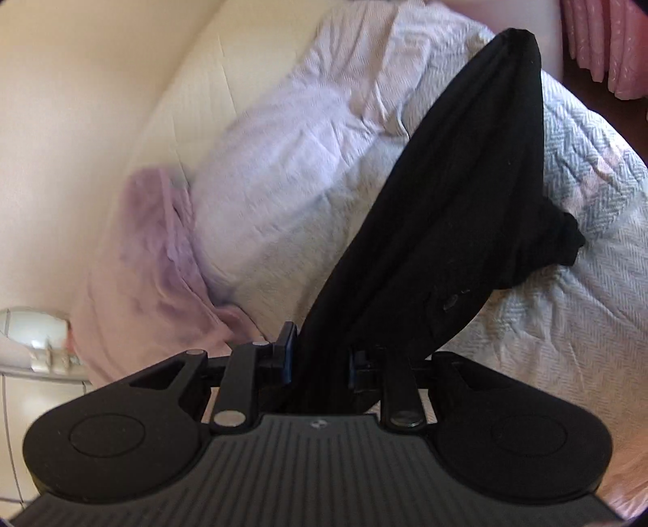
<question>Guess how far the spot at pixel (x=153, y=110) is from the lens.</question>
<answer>613 mm.</answer>
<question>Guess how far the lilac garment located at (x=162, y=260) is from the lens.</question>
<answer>523 mm.</answer>
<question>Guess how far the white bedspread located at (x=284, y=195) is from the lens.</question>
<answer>529 mm.</answer>
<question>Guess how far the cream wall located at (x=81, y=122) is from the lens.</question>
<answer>536 mm.</answer>
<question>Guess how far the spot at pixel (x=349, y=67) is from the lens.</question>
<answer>472 mm.</answer>
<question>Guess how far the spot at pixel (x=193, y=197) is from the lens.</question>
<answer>610 mm.</answer>
